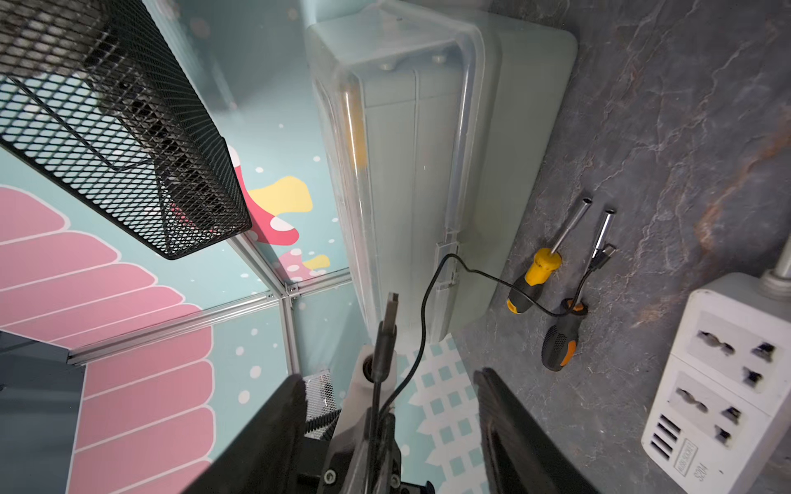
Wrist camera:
gap fingertips the white plug (cm) ... 26
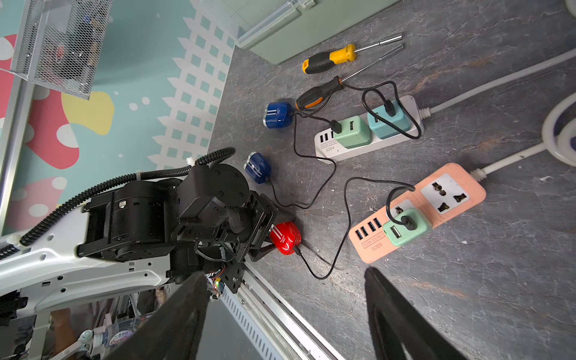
gap fingertips the small dark plug at (334, 125) (cm) ... 22
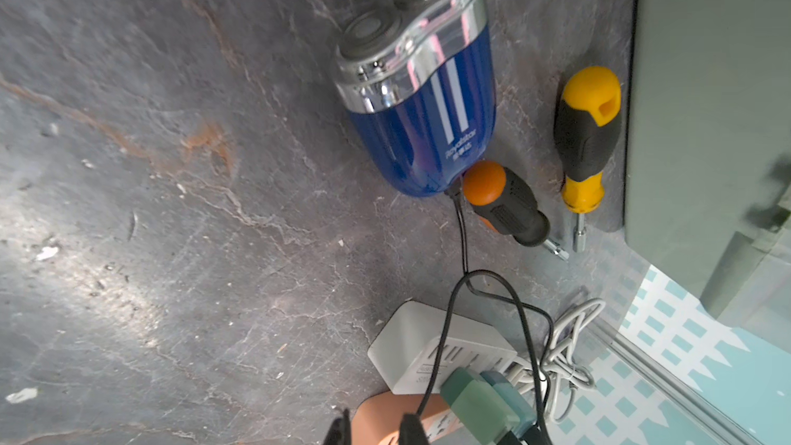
gap fingertips the white power strip (cm) ... 13
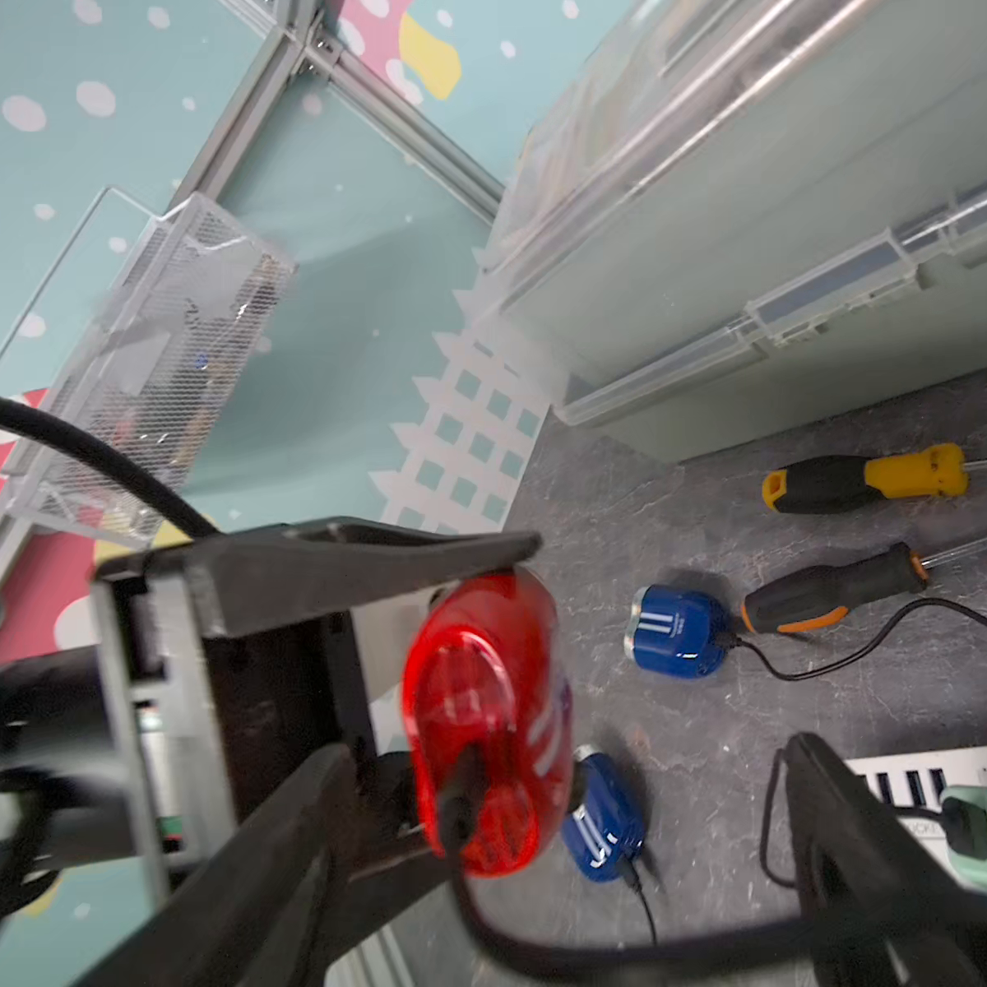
gap fingertips the yellow-handled screwdriver at (826, 484) (cm) ... 28
